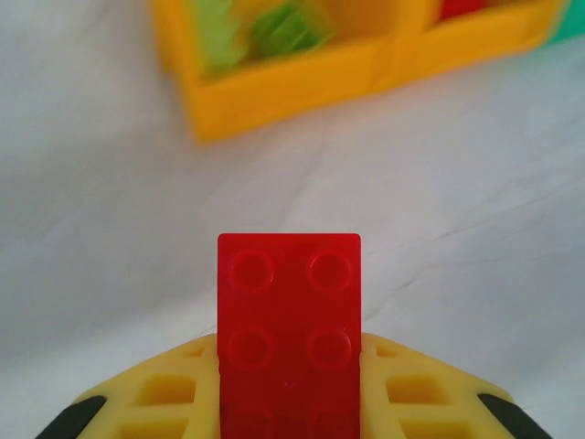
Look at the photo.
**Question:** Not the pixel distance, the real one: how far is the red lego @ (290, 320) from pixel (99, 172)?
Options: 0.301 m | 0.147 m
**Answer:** 0.147 m

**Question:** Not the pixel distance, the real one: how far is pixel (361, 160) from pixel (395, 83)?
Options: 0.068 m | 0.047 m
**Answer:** 0.047 m

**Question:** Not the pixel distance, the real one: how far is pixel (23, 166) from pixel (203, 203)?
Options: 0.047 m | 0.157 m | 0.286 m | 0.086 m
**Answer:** 0.086 m

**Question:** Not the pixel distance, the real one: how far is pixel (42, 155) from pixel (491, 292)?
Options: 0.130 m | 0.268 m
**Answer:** 0.268 m

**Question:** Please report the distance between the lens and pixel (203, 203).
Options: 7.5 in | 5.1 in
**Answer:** 7.5 in

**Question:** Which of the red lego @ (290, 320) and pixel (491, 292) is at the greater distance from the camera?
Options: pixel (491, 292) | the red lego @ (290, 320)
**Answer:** pixel (491, 292)

